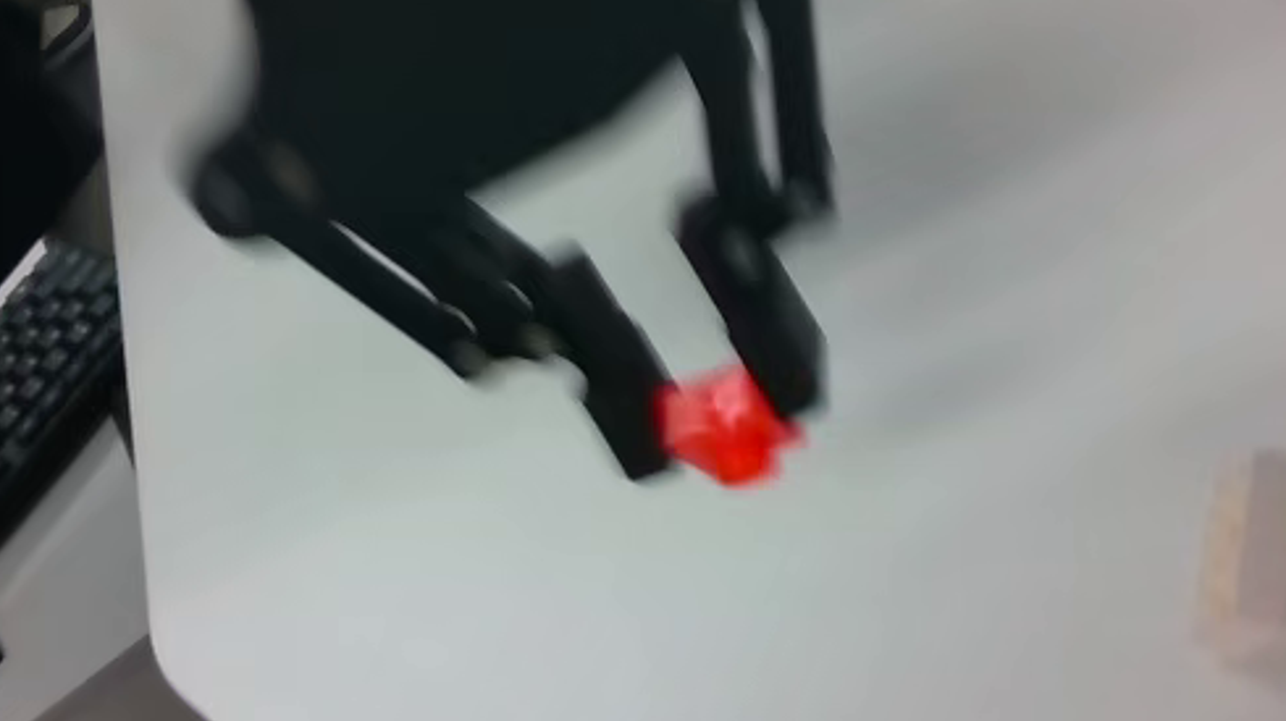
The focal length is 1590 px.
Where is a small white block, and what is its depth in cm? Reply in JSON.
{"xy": [1261, 530], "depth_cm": 27.1}
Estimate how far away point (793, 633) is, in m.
0.316
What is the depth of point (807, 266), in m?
0.367
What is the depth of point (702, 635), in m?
0.326
